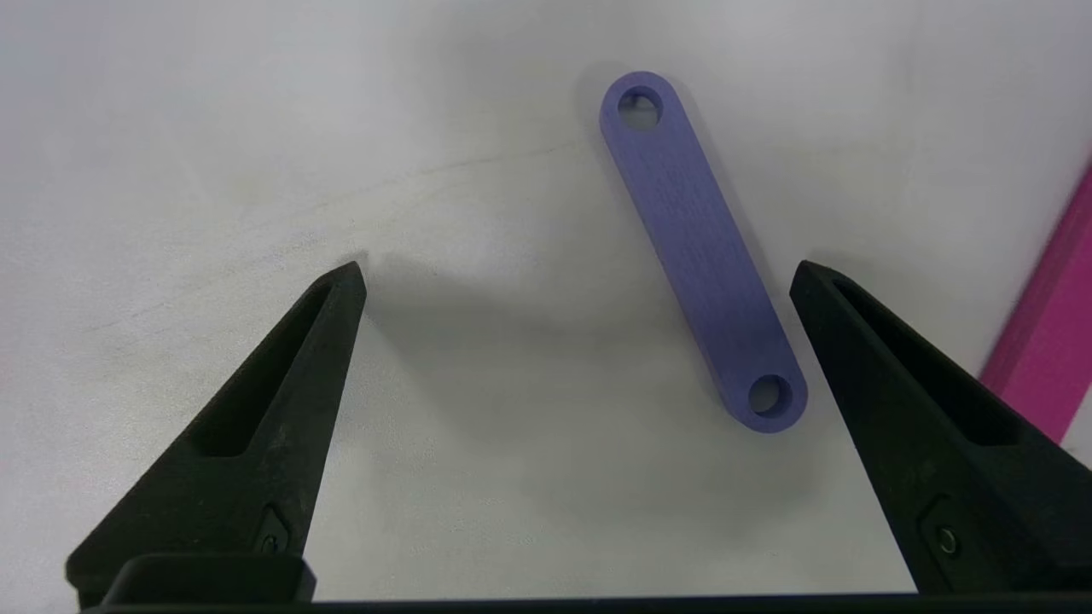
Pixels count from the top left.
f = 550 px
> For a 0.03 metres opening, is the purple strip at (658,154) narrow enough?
Yes.
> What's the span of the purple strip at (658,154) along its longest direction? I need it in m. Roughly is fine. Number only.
0.09
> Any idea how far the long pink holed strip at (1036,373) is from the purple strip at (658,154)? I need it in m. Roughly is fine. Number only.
0.10
